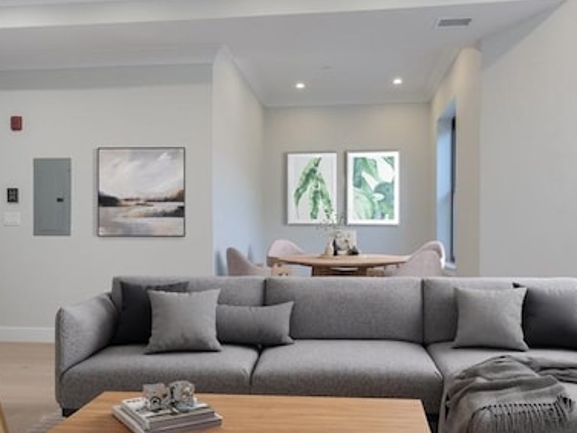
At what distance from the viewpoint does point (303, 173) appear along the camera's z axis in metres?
7.64

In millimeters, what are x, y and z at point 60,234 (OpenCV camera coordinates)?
(-2131, 175, 5230)

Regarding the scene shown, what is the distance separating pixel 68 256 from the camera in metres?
5.23

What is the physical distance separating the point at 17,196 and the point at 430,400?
4.38m

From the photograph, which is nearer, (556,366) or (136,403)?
(136,403)

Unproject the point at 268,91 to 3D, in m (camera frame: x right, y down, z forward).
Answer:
(-0.25, -1.59, 7.13)

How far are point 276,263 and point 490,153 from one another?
87.8 inches

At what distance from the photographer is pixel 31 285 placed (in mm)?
5252

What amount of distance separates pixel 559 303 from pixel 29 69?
4.89 meters

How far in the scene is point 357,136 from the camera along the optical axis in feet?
24.9

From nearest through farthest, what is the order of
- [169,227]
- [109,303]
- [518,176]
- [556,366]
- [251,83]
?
[556,366] → [109,303] → [518,176] → [169,227] → [251,83]

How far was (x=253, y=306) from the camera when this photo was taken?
312 cm

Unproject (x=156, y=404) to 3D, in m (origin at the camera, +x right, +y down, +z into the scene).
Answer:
(-0.43, 0.62, 1.80)

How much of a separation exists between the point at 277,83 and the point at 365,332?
172 inches

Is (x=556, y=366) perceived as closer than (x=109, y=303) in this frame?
Yes

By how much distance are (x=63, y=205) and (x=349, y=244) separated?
8.83 feet

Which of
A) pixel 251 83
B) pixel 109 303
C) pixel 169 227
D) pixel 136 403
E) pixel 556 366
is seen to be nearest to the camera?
pixel 136 403

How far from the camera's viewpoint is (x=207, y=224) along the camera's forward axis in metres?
5.09

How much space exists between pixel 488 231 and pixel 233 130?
9.24ft

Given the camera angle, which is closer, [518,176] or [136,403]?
[136,403]

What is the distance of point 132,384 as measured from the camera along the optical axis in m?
2.54

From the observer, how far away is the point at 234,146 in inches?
235

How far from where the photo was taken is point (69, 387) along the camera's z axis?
101 inches
